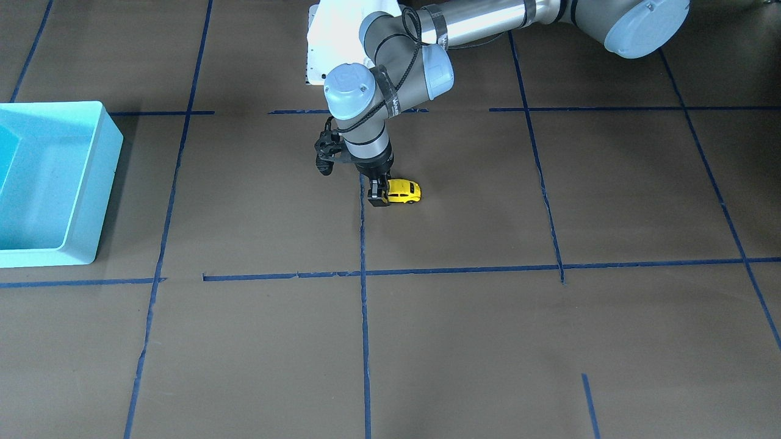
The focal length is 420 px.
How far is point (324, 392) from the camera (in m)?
0.742
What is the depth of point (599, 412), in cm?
74.8
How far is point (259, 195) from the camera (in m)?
0.892
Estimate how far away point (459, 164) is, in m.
0.951
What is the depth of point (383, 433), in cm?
72.2
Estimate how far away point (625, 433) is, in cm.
73.4
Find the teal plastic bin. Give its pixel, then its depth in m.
(59, 161), 0.901 m
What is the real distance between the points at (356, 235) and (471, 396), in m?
0.376
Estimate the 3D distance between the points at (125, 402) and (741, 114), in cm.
148.3
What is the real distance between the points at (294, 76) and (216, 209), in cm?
38.2
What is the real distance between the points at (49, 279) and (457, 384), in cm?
79.6
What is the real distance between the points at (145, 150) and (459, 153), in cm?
69.6
